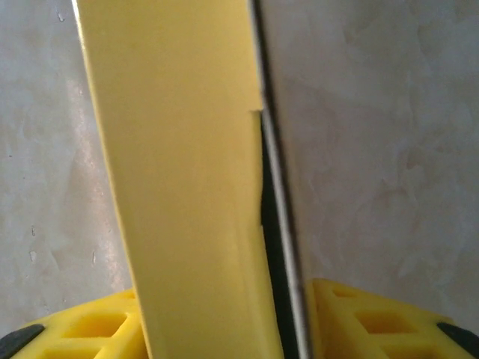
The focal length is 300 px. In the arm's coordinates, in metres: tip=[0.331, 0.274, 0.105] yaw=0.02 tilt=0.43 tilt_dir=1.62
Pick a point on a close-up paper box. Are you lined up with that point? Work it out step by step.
Close-up paper box: pixel (187, 187)
Going straight down, the gripper lands at: (242, 234)
Offset right in the image ≈ -0.009 m
Offset up in the image ≈ 0.036 m
Image right, in the arm's axes = (cos(yaw), sin(yaw)) = (cos(0.02), sin(0.02)) = (1.000, 0.020)
Image up, in the arm's axes = (-sin(yaw), cos(yaw)) = (-0.020, 1.000)
Move = offset right · image right + offset up · image up = -0.009 · (1.000, 0.020) + 0.036 · (-0.020, 1.000) = (-0.010, 0.036) m
Goal = tip + move = (0.331, 0.274) + (-0.010, 0.036) = (0.321, 0.310) m
Distance to move = √((-0.010)² + 0.036²) = 0.037 m
Lined up (within 0.02 m)? 0.037 ≥ 0.02, so no
